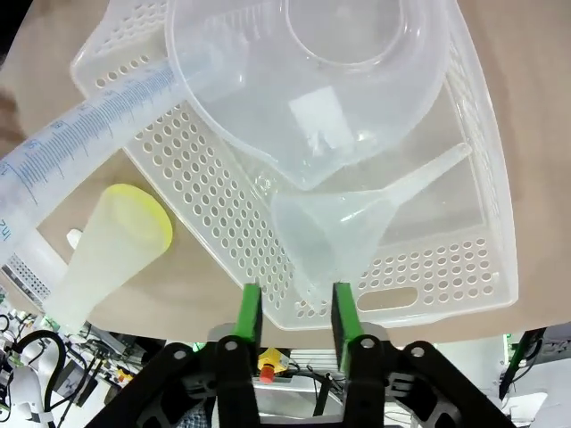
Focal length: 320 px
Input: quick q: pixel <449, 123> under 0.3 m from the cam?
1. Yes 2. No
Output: 1. Yes
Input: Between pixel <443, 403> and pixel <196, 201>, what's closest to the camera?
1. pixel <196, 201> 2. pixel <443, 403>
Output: 2. pixel <443, 403>
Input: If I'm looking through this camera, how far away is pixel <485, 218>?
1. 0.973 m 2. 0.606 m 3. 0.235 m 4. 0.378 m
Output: 3. 0.235 m
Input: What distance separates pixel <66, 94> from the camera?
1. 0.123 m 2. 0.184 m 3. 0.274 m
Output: 3. 0.274 m
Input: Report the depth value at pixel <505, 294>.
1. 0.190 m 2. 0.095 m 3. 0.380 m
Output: 1. 0.190 m
